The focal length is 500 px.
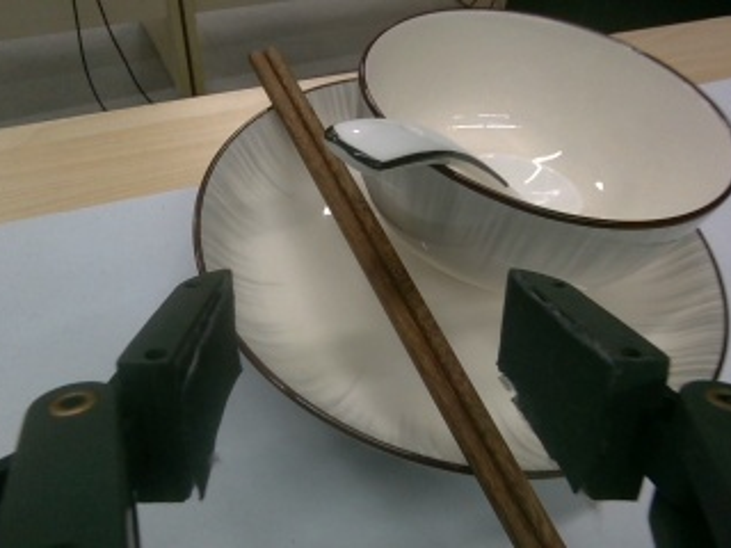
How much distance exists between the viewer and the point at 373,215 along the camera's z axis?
0.539 ft

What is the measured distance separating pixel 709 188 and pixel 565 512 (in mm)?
102

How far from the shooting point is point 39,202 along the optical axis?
227 millimetres

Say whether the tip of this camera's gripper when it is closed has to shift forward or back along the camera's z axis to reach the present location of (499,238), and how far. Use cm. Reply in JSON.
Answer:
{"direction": "forward", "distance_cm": 1.9}

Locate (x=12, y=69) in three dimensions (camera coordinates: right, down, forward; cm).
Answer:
(-92.6, -53.8, 121.6)

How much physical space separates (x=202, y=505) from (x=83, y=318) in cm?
7.9

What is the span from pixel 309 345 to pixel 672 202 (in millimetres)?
121

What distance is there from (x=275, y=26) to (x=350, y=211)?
148.8 cm

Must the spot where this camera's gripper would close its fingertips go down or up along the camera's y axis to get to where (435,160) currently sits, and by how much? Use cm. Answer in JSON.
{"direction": "up", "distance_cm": 3.4}

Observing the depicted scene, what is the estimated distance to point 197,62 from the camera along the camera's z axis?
1291mm

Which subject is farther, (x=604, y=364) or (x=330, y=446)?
(x=330, y=446)

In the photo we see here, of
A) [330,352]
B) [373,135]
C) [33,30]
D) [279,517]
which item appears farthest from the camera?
[33,30]

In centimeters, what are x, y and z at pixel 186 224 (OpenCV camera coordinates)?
(-7.5, -2.0, 20.0)

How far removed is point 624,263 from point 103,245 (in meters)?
0.18

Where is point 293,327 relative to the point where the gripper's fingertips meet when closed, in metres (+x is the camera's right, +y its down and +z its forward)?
(-0.024, 0.010, 0.051)

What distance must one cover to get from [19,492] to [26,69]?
5.115ft

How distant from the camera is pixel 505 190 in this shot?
14.5 cm

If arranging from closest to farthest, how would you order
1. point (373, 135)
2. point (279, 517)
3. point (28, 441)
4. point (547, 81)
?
point (28, 441), point (373, 135), point (279, 517), point (547, 81)

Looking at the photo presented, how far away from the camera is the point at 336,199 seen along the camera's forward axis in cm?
16.5

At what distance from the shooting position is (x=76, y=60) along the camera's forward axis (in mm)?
1277

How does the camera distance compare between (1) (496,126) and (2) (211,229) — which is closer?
(2) (211,229)

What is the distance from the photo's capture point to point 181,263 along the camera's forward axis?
0.615 feet

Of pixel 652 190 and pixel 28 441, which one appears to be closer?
pixel 28 441

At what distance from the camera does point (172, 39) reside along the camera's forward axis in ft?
4.09

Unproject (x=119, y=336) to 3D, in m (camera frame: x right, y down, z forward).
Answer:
(-0.085, 0.022, 0.164)

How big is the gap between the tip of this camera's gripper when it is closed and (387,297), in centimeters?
3.3

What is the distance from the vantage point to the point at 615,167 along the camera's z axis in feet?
0.61
